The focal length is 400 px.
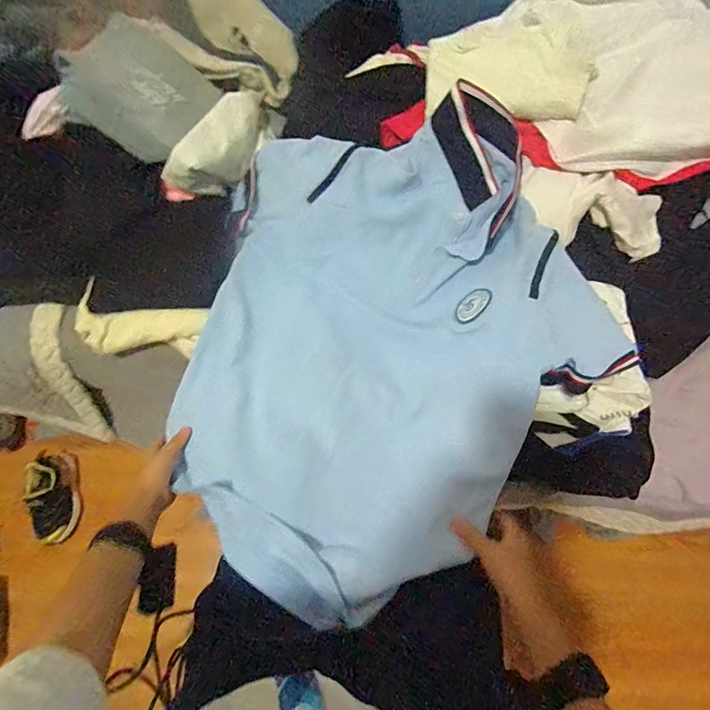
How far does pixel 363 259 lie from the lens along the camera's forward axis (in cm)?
55.0

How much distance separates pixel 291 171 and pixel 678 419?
1.999 feet

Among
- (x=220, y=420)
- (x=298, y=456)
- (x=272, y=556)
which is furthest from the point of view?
(x=220, y=420)

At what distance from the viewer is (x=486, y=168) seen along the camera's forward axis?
53.5 centimetres

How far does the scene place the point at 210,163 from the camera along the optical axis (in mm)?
580

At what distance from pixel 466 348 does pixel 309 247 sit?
0.848 feet

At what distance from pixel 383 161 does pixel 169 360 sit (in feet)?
1.78

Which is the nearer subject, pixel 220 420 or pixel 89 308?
pixel 220 420

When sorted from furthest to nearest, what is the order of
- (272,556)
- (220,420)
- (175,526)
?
1. (175,526)
2. (220,420)
3. (272,556)

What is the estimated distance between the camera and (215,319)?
0.56 m

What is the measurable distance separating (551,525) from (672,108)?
75.5 centimetres

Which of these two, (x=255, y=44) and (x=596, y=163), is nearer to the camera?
(x=596, y=163)

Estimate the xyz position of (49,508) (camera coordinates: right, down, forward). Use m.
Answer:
(-0.672, 0.338, 0.877)

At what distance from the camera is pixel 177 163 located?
560 mm

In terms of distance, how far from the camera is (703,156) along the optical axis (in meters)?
0.51

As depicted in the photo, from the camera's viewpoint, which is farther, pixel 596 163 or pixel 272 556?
pixel 596 163

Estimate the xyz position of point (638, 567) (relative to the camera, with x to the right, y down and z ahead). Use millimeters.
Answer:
(592, 444, 831)

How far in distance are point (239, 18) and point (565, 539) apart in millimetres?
1119

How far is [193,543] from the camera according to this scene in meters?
0.94

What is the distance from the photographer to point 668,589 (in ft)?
2.73

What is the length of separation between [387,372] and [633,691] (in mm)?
809

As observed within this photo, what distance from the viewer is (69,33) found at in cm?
66.8

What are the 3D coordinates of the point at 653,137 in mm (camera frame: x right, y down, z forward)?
(384, -280, 512)
